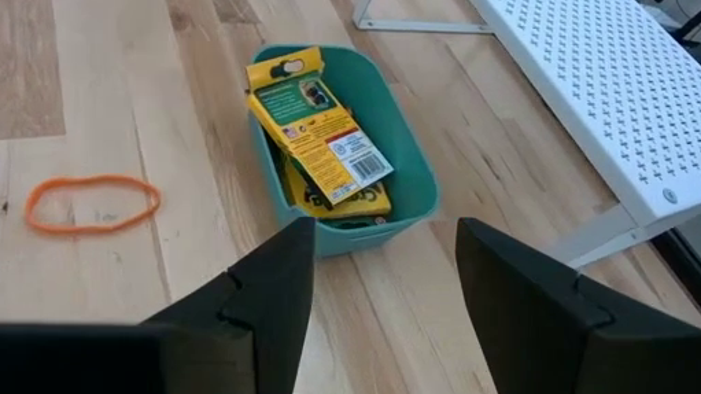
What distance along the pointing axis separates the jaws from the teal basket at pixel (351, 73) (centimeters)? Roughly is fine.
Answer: approx. 27cm
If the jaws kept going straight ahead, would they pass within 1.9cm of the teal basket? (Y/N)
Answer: Y
